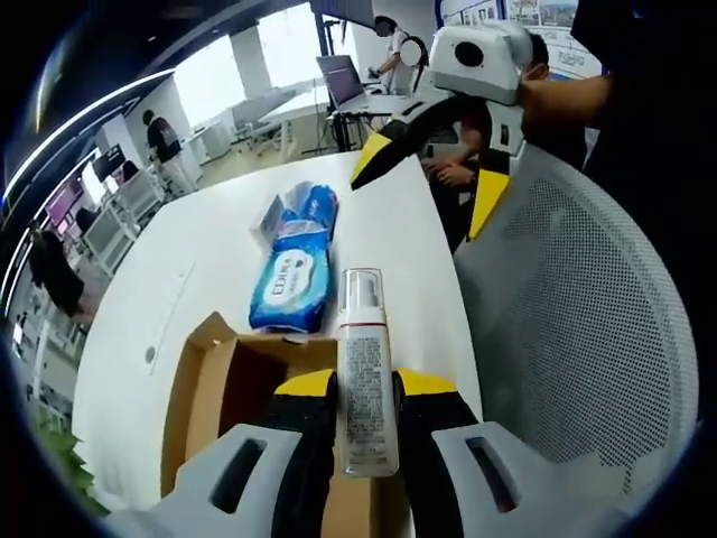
[request] Estimate how far from the lens the spot at pixel 520,262 is. Use mm.
[reply] 243 mm
[request] How much distance separates the camera from the spot at pixel 264,220? Use mm.
[reply] 422 mm
[request] For this image, determine the depth of the blue tissue pack @ 294,275. Use mm.
[reply] 347 mm
[request] Relative to the camera, is the white table @ 398,224 nearer than the white pump bottle @ 364,376?
[reply] No
[request] how about the spot at pixel 500,309, is it farther than 170 mm from the camera
[reply] Yes
[request] How far from the white table @ 398,224 is the spot at pixel 471,90? Use mm.
[reply] 314 mm
[request] Is the spot at pixel 283,118 nearer to the point the photo was taken from than the spot at pixel 187,200?
[reply] No
